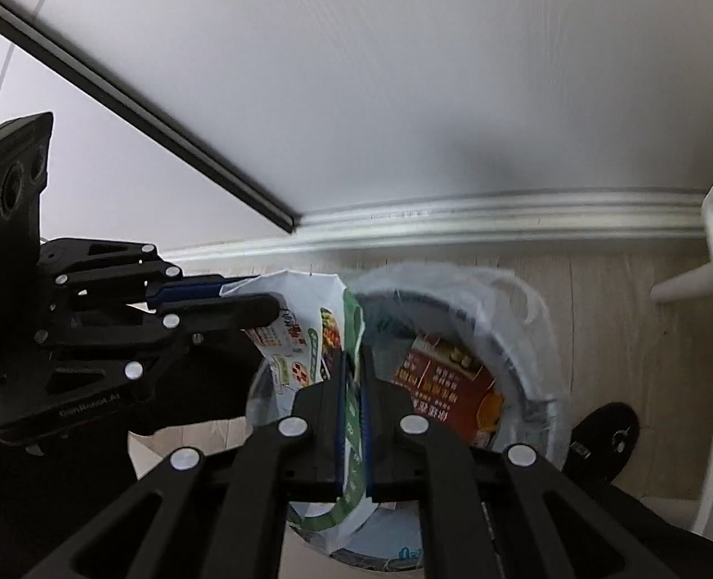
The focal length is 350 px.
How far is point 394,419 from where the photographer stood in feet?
0.288

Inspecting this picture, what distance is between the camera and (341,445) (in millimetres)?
80

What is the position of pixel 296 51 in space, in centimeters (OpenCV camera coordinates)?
(-5.5, -22.4, 26.4)

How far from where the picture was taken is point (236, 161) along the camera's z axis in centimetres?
45.7

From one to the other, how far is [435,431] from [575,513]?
0.135 feet

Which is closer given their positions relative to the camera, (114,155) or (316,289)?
(316,289)

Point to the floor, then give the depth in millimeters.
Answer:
(604, 287), 459 millimeters

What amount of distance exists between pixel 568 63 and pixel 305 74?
255 millimetres

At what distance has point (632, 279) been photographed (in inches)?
17.05

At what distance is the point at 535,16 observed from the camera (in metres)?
0.182

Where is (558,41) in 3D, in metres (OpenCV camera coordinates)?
(0.174, -0.208, 0.197)

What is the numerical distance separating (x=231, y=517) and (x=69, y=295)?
0.140m

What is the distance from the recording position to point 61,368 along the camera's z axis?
0.091 meters

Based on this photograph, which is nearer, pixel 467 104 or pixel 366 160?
pixel 467 104

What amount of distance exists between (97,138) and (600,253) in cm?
78.5

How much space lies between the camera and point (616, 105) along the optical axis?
237 mm

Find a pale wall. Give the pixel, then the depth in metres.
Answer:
(380, 73), 0.285 metres

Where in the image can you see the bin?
[531,354]

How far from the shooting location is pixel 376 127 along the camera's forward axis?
0.371 m
